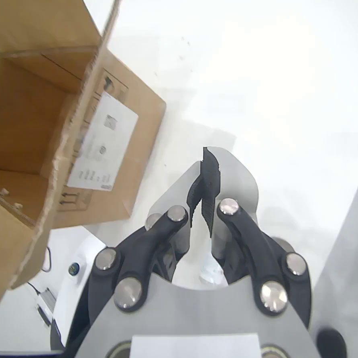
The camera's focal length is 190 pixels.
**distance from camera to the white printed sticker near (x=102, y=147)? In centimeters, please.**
~26.3 centimeters

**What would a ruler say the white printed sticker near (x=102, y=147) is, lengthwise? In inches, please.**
~5.0 inches

